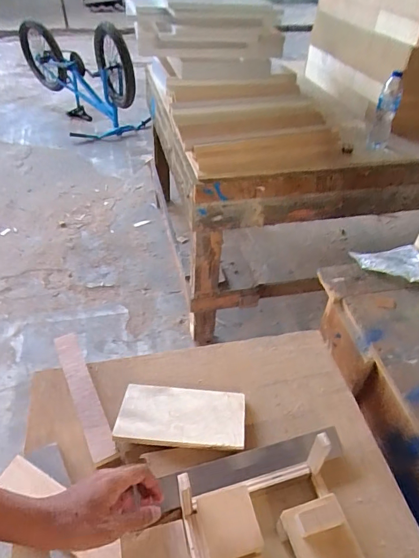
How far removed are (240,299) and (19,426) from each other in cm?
91.5

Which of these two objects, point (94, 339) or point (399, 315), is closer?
point (399, 315)

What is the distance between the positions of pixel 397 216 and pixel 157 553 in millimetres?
2190

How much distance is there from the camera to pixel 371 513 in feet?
1.832

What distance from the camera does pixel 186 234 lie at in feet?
7.244

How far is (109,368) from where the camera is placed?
72.3 cm

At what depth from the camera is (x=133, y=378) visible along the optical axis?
709mm

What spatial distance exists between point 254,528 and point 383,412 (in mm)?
338

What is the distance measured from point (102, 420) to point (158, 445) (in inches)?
3.84

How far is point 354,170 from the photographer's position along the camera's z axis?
49.57 inches

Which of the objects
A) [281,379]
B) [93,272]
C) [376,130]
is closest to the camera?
[281,379]

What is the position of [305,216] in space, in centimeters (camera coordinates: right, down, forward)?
(31.9, -20.7, 136.4)

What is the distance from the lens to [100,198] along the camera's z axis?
8.021 feet

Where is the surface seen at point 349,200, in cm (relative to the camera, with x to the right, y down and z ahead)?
(45.7, -25.8, 134.3)

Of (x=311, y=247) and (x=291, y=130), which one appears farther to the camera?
(x=311, y=247)

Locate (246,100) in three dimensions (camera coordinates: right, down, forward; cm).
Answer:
(12.1, -57.7, 133.3)

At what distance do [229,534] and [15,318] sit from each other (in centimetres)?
161.2

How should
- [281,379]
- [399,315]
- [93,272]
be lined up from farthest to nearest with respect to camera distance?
[93,272]
[399,315]
[281,379]

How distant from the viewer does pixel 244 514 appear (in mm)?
500

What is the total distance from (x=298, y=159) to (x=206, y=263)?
0.454m

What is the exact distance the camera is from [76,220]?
2279 mm

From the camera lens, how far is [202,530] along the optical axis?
19.55 inches
